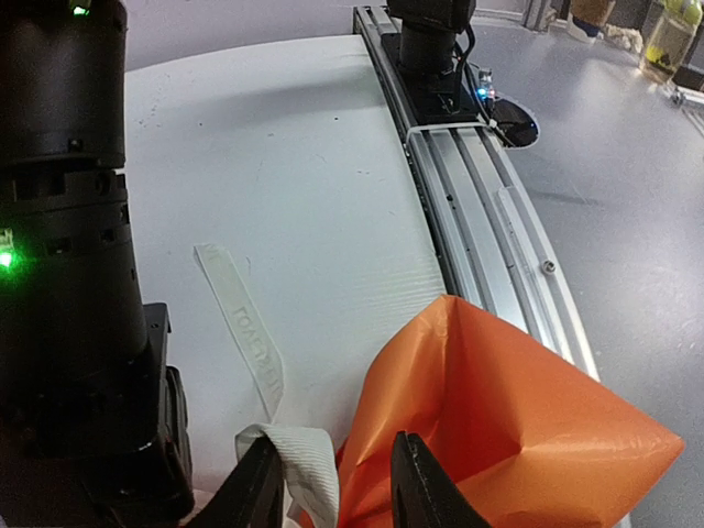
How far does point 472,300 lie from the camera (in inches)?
10.18

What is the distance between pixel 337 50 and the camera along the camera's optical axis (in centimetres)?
46.6

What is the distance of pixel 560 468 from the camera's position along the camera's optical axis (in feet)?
0.345

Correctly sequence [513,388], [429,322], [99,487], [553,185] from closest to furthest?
[99,487], [513,388], [429,322], [553,185]

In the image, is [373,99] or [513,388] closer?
[513,388]

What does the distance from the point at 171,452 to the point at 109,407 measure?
0.018m

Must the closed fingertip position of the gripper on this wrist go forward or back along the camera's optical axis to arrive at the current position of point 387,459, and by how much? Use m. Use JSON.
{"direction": "forward", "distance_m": 0.074}

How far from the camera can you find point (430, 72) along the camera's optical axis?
38.0 centimetres

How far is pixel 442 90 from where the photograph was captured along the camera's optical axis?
375 mm

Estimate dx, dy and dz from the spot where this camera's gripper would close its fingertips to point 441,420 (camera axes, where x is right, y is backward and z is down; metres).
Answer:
(0.052, -0.088, 0.035)

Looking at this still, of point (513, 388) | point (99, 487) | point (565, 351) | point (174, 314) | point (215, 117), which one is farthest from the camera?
point (215, 117)

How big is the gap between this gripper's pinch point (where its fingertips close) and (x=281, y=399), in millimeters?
155

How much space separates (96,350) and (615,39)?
852mm

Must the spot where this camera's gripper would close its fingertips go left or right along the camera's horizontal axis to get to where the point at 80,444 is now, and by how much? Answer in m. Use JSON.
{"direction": "left", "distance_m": 0.052}

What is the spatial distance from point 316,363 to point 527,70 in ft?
1.518

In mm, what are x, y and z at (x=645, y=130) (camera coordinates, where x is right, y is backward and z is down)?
(412, -374, -173)

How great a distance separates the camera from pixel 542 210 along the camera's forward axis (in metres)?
0.300

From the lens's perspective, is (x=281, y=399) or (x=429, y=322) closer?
(x=429, y=322)

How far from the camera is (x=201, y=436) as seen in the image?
222 mm

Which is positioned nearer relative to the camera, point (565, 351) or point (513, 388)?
point (513, 388)

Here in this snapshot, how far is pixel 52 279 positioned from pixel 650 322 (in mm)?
371

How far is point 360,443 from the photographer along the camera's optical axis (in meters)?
0.167

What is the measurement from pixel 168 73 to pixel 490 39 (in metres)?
0.481

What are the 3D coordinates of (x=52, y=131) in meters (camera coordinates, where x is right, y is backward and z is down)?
(-0.064, -0.062, -0.028)

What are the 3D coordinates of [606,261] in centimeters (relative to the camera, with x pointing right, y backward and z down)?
(23.0, -27.1, 0.4)

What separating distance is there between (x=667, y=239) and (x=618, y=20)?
0.533m

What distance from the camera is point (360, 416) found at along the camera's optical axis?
0.591 feet
